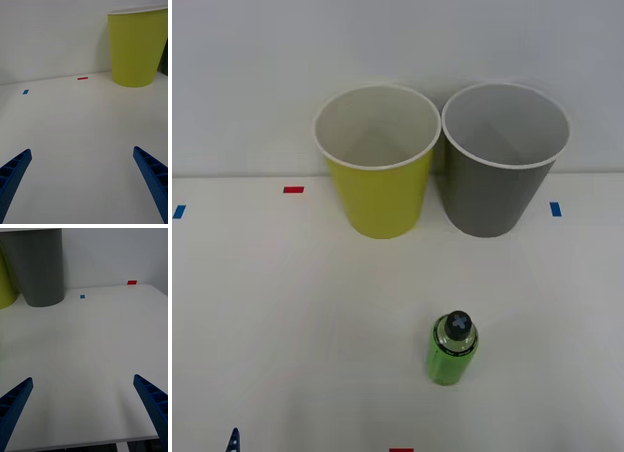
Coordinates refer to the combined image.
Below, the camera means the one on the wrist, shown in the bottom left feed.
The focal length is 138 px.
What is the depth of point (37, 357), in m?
0.31
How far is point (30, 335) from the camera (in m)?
0.38
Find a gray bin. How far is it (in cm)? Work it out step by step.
Position in the image: (39, 267)
Opposite edges: (11, 269), (63, 267)
Apparent span = sqrt((63 - 11)**2 + (269 - 267)**2) = 52 px
Actual span ~ 16.9 cm
Depth = focal length * actual span / apparent span = 138 * 16.9 / 52 = 44.8 cm
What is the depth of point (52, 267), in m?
0.44
